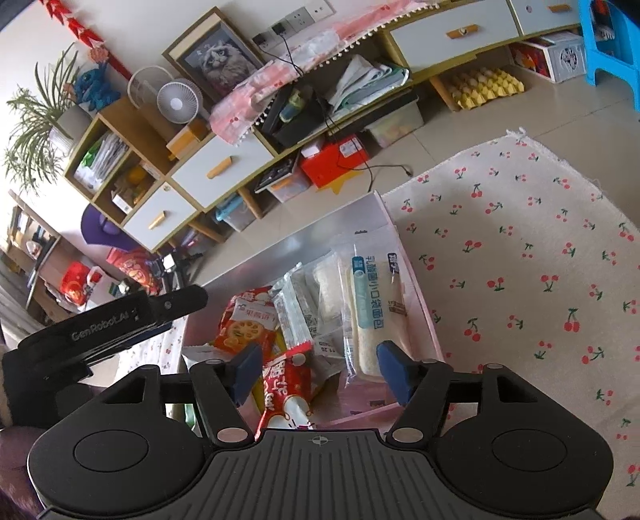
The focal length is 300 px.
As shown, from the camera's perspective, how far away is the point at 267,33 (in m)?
0.806

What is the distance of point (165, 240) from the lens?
119.0cm

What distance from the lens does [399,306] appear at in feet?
0.608

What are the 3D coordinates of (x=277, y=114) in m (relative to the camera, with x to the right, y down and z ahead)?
(-0.137, -0.504, 0.828)

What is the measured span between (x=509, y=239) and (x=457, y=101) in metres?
0.937

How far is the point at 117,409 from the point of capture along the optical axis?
5.6 centimetres

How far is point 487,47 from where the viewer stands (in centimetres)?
64.5

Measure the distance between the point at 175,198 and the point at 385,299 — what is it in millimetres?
1094

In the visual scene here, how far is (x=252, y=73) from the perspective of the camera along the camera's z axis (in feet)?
3.065

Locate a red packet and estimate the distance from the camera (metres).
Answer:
(286, 379), 0.186 metres

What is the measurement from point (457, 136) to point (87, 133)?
51.95 inches

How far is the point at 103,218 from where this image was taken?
112.4 centimetres

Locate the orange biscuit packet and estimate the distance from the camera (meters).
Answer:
(244, 329), 0.257 meters

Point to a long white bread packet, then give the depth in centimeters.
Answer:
(371, 303), 18.8 centimeters

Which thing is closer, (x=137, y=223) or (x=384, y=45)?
(x=384, y=45)

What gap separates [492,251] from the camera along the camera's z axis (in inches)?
8.34

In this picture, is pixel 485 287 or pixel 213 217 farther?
pixel 213 217

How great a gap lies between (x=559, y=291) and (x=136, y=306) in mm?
264

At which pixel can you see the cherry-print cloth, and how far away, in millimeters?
[520,260], 191 millimeters

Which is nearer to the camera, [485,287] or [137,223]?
[485,287]

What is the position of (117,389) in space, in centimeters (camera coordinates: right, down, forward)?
(-6.0, 3.3, 6.8)
